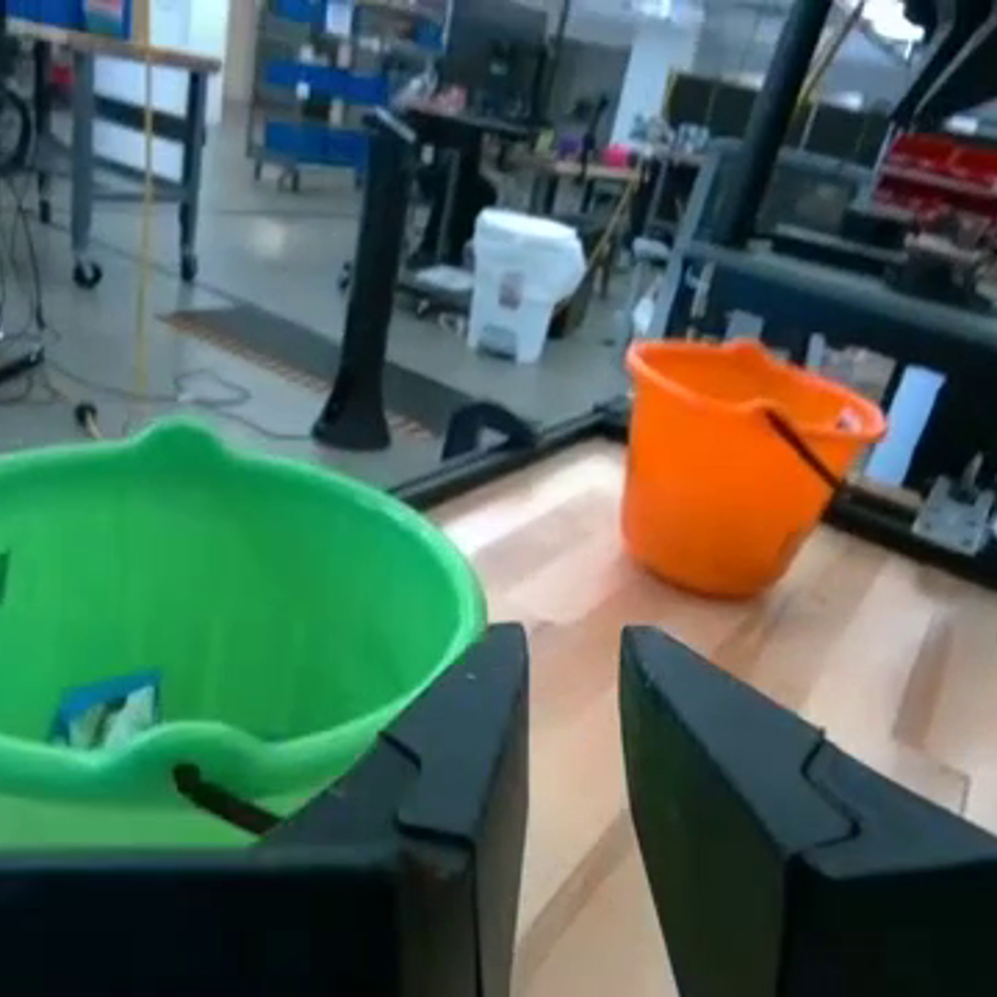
Fingertips to the green bucket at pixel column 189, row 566: how far in centimeters? Digits only. Answer: 22.2
